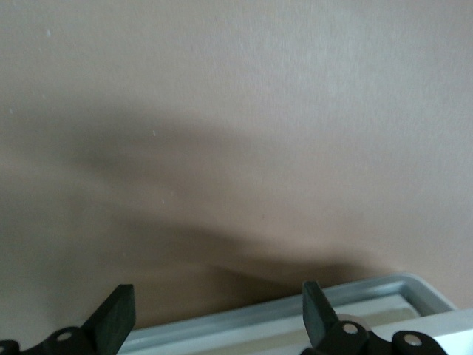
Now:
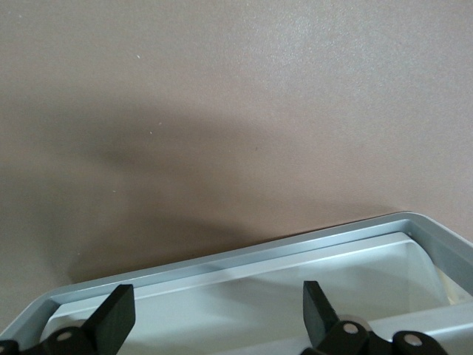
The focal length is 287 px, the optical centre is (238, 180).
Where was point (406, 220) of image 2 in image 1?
[402, 283]
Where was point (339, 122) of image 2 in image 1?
[341, 193]
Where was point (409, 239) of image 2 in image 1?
[405, 304]
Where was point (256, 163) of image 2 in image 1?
[263, 228]
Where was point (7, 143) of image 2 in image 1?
[21, 208]
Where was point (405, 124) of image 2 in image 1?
[401, 195]
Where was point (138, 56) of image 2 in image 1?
[154, 132]
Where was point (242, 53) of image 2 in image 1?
[252, 131]
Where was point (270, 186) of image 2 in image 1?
[274, 249]
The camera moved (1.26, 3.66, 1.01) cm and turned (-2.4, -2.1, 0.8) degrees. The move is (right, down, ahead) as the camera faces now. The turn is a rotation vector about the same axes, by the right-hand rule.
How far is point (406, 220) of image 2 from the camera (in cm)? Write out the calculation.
Match in image 1: (402, 283)
Lens distortion: small
Corrected for the turn = (402, 283) rotated by (2.4, 2.1, -0.8) degrees = (415, 269)
Parallax in y = 269 - 220 = 49 px
Pixels from centre = 269 - 180 = 89 px
Depth = (focal length * move down - pixels from centre * move ahead) / parallax = (287 * 3.66 - 89 * 1.01) / 49 = (1050.42 - 89.89) / 49 = 960.53 / 49 = 19.6 cm
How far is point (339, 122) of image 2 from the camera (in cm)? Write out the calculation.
Match in image 1: (341, 193)
Lens distortion: small
Corrected for the turn = (341, 193) rotated by (2.4, 2.1, -0.8) degrees = (353, 180)
Parallax in y = 180 - 122 = 58 px
Pixels from centre = 180 - 180 = 0 px
Depth = (focal length * move down - pixels from centre * move ahead) / parallax = (287 * 3.66 - 0 * 1.01) / 58 = (1050.42 - 0) / 58 = 1050.42 / 58 = 18.1 cm
